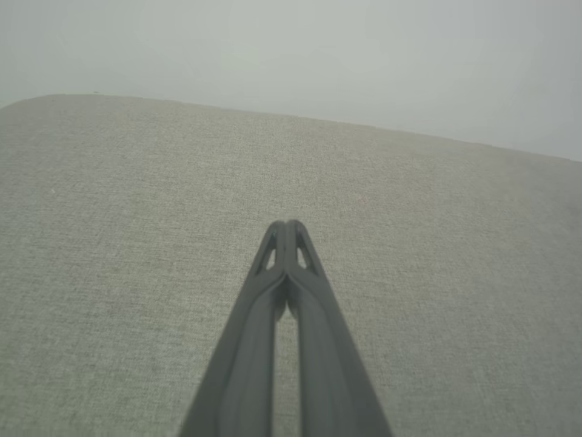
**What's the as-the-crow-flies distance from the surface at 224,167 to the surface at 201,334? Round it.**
17 centimeters

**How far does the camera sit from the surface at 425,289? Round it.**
22 centimeters

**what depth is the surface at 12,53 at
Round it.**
56 centimeters

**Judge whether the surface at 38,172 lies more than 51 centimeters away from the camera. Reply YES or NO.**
NO

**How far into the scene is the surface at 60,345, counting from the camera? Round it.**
16 centimeters

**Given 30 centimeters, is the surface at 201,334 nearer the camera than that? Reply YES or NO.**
YES

